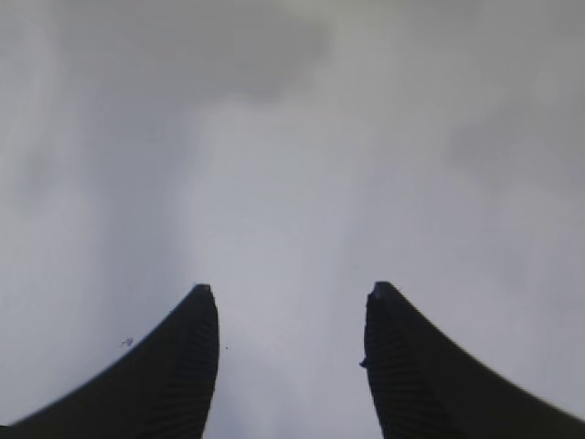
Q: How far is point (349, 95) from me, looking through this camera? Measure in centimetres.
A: roughly 30.5 centimetres
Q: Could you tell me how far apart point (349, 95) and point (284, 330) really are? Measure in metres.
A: roughly 0.171 metres
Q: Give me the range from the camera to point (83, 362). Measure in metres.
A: roughly 0.302 metres
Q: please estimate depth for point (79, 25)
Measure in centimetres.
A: roughly 27.7 centimetres
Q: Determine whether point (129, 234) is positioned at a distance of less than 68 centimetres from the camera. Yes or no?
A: yes
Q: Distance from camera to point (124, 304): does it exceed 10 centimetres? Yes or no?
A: yes
